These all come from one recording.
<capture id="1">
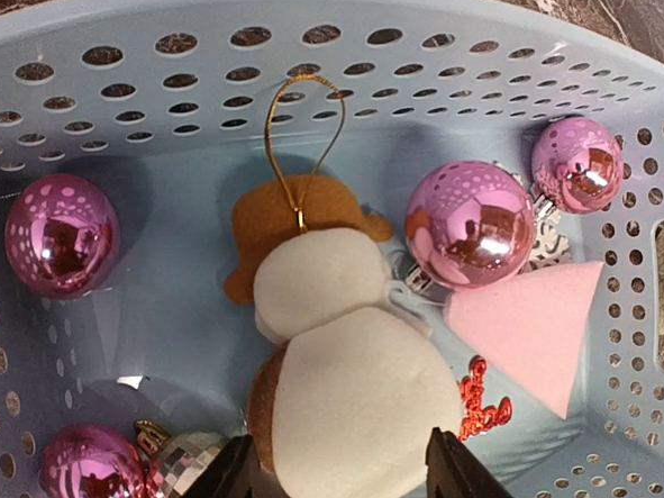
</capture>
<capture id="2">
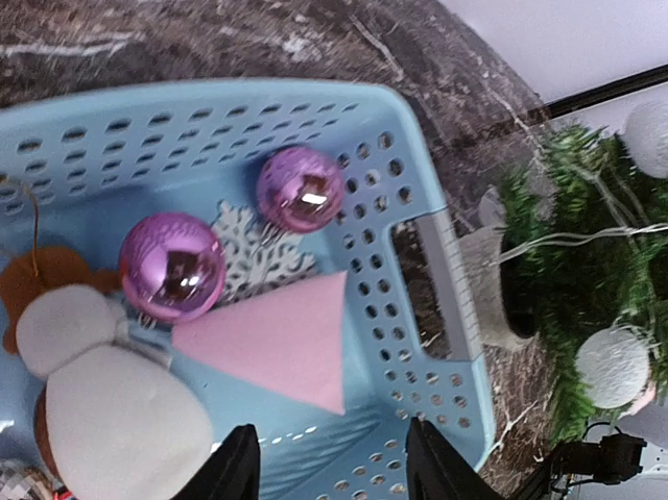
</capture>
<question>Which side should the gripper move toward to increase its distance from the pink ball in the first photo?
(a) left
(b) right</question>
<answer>a</answer>
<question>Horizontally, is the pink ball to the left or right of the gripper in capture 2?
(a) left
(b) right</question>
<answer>a</answer>
